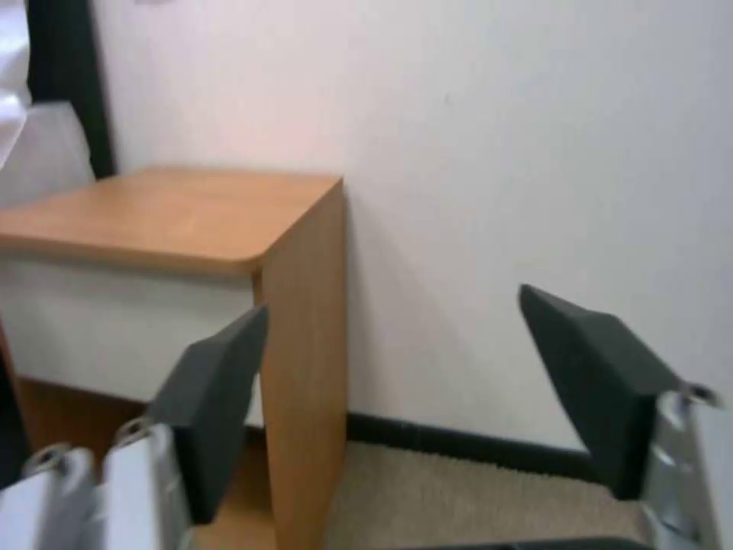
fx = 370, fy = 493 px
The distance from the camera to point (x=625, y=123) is 55.9 cm.
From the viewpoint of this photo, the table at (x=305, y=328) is 51.9 cm away.
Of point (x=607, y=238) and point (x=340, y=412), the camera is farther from point (x=340, y=412).
